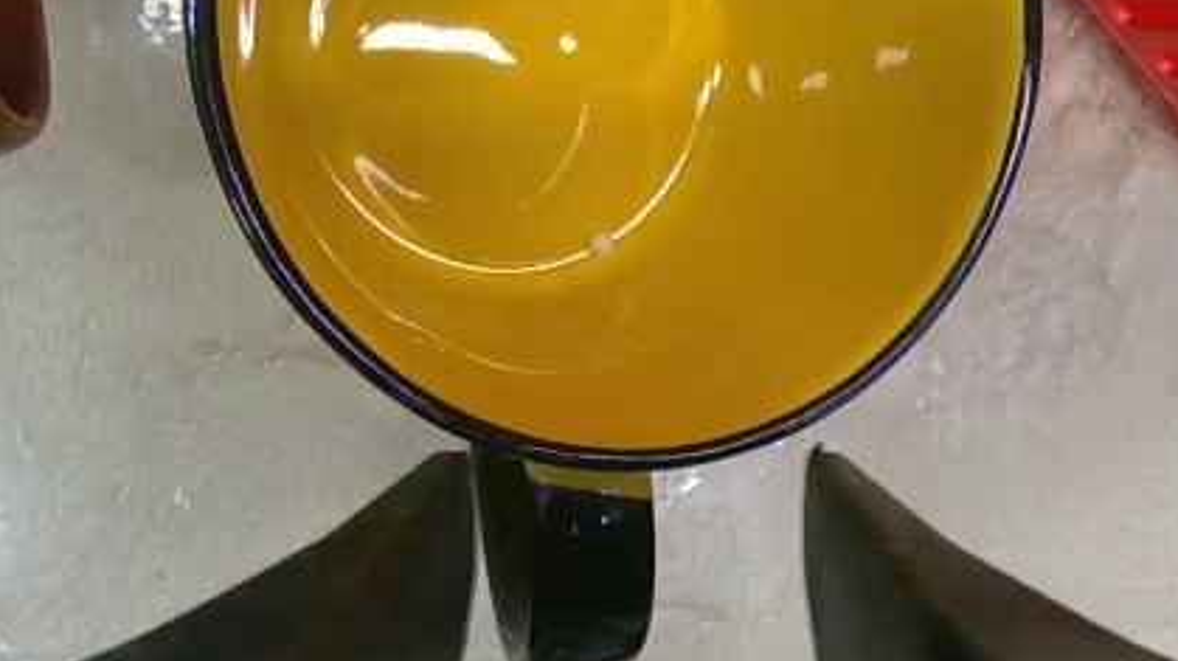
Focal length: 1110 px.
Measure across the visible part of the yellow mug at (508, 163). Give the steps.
Real span ~ 8.4 cm
Endpoints: (217, 163), (1016, 163)
Span in the image = 1016 - 217 = 799 px
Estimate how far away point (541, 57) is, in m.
0.180
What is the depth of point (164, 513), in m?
0.186
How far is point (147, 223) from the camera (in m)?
0.177
